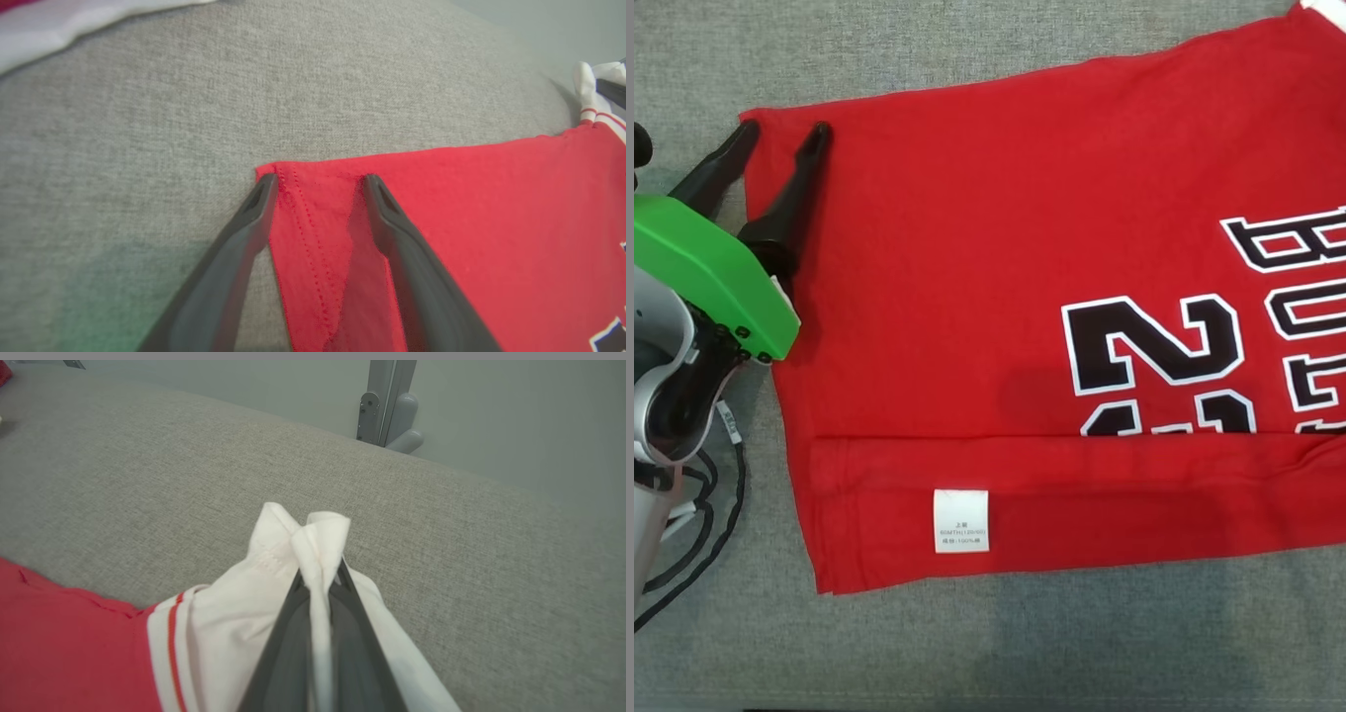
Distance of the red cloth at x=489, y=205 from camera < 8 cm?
no
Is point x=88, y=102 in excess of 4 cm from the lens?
yes
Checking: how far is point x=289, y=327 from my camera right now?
7.8 cm
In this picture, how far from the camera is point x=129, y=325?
6.4 cm
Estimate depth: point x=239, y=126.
9.1 cm
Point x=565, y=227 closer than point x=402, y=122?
no
